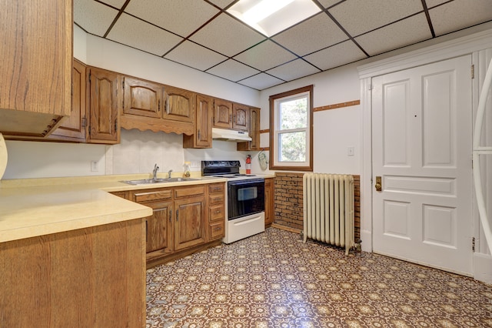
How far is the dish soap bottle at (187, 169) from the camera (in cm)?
327.7
